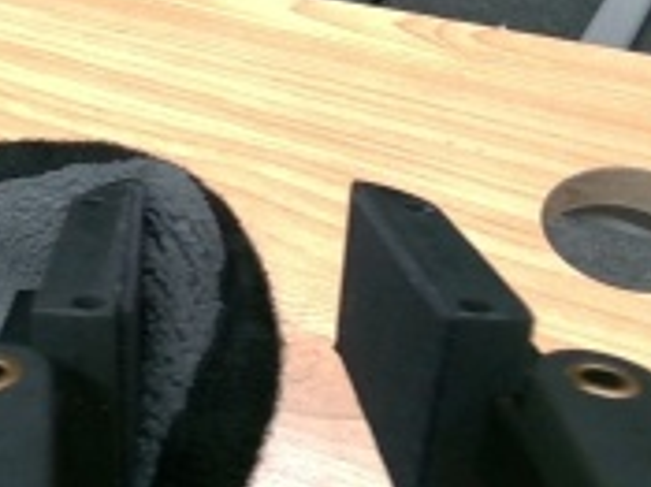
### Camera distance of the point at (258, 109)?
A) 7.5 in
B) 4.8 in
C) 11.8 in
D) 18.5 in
C

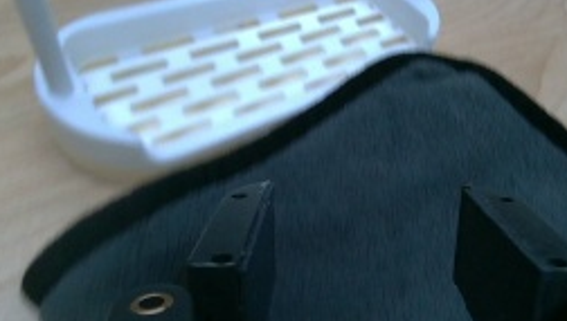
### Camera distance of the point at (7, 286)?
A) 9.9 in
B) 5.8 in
B

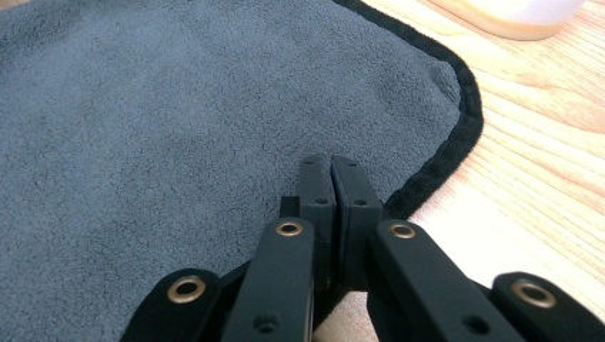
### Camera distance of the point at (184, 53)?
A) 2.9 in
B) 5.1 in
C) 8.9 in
B

